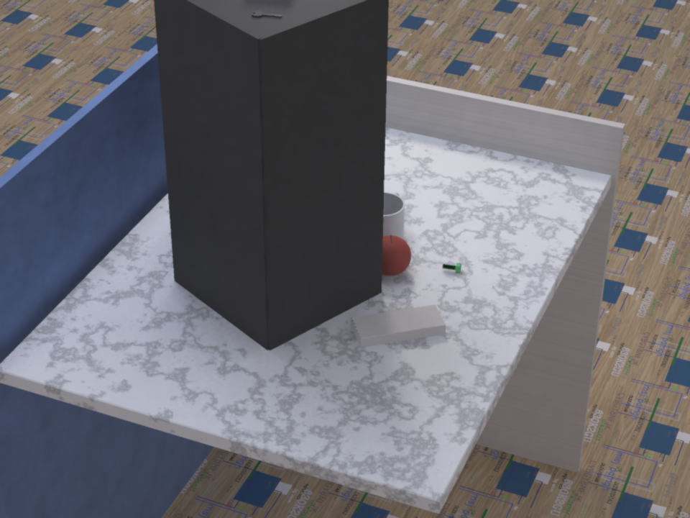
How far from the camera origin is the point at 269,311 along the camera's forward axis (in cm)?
260.0

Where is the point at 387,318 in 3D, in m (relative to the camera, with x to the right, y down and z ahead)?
(0.078, 0.108, 2.694)

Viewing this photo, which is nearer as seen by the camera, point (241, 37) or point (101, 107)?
point (241, 37)

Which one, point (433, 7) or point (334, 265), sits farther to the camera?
point (433, 7)

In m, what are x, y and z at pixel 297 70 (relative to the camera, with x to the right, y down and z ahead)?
(-0.076, -0.302, 2.385)

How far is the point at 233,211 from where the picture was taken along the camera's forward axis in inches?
100.63

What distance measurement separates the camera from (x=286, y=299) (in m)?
2.617

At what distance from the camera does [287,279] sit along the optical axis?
2594 mm

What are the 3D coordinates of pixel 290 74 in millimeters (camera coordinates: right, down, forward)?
(-88, -295, 2377)

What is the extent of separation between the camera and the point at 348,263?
269.1cm

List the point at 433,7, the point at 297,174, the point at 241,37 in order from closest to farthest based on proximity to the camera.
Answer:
the point at 241,37 < the point at 297,174 < the point at 433,7

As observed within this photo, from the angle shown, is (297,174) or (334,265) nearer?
(297,174)

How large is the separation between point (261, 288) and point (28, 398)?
532 mm

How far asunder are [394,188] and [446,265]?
314 mm

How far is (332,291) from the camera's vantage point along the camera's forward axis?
2.695 metres

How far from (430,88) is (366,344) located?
0.781 m

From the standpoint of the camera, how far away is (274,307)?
8.548 ft

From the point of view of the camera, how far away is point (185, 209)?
268.5cm

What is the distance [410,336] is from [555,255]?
40.2 centimetres

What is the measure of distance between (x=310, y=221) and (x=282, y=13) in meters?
0.381

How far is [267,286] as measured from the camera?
257.2 cm

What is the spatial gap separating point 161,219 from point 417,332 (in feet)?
2.081

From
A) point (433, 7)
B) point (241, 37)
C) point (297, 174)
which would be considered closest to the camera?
point (241, 37)
